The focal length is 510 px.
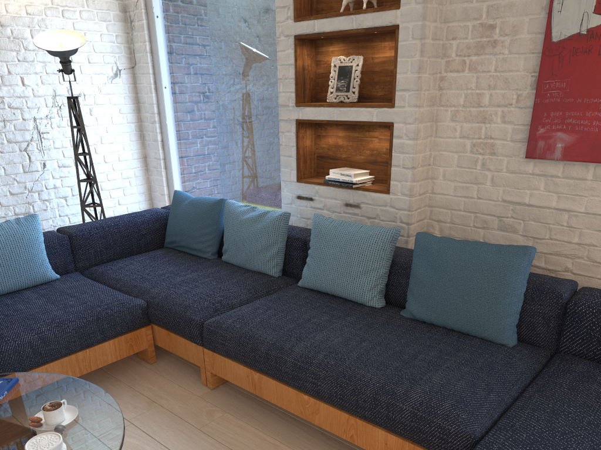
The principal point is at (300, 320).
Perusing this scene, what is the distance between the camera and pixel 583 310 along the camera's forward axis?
2072 millimetres

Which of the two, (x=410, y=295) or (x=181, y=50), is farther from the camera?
(x=181, y=50)

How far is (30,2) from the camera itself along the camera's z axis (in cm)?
356

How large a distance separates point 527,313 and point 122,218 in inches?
103

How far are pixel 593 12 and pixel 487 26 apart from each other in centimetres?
46

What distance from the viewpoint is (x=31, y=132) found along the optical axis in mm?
3783

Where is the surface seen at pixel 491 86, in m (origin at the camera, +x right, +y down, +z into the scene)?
(0.91, -1.12, 2.45)

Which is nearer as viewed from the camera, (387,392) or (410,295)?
(387,392)

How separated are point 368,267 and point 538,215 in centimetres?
86

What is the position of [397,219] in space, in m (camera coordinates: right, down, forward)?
(0.53, -0.56, 2.83)

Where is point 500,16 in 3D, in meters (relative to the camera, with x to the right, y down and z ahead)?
(0.91, -1.39, 2.33)

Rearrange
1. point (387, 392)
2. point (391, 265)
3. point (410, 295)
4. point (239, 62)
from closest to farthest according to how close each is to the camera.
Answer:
point (387, 392) < point (410, 295) < point (391, 265) < point (239, 62)

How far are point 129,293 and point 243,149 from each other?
5.03 feet

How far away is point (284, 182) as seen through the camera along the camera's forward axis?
3293 millimetres

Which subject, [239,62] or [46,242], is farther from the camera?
[239,62]

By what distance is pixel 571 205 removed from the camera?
2388mm

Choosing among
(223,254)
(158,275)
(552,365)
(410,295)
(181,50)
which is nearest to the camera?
(552,365)

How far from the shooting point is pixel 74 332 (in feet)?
8.27

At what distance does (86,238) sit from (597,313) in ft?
9.39

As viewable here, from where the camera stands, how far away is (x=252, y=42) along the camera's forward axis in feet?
11.3

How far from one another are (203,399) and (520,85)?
213 cm

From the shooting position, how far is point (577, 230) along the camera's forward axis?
2403 mm

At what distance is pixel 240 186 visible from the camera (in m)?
3.98
